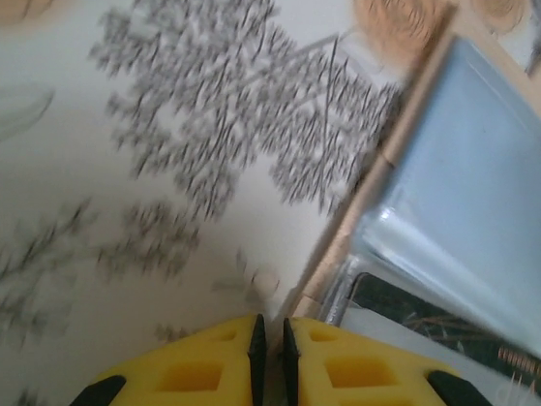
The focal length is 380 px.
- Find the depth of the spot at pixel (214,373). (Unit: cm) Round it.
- 7 centimetres
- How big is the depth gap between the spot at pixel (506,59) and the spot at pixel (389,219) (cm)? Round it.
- 2 centimetres
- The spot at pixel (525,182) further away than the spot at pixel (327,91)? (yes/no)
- yes
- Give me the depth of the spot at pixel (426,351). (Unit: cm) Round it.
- 10 centimetres
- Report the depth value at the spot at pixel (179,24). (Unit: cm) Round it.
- 9 centimetres
